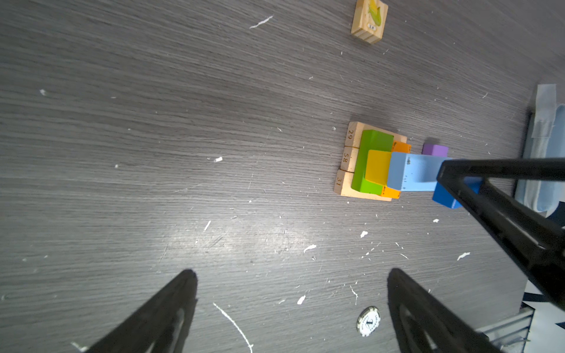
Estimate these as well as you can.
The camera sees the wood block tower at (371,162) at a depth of 19.1 centimetres.
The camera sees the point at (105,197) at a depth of 14.9 centimetres.
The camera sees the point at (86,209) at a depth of 14.6 centimetres.
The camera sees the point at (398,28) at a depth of 22.3 centimetres.
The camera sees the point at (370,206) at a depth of 24.7 centimetres.
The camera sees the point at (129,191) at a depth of 15.4 centimetres.
